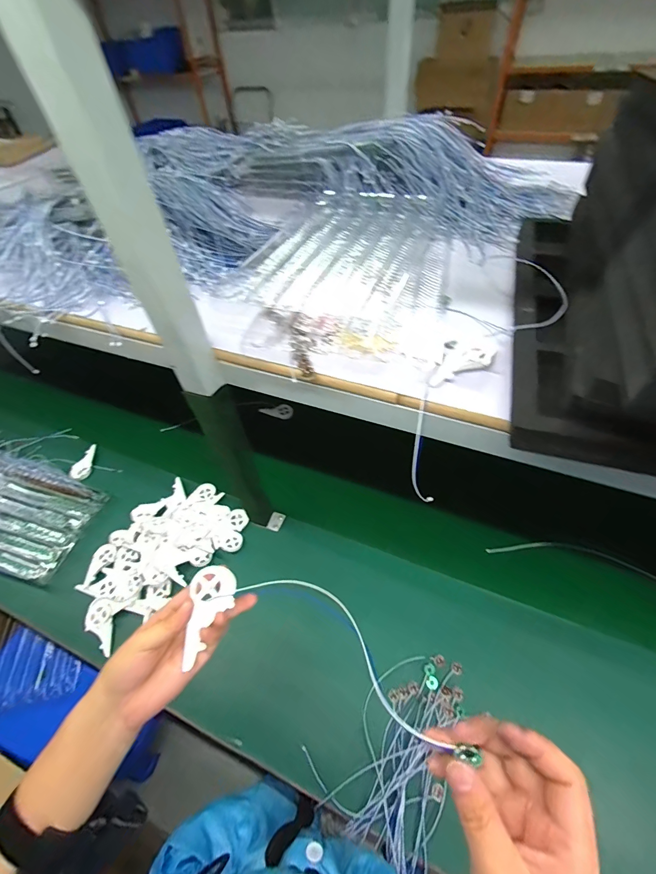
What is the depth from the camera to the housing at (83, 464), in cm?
96.0
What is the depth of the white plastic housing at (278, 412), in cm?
102.6
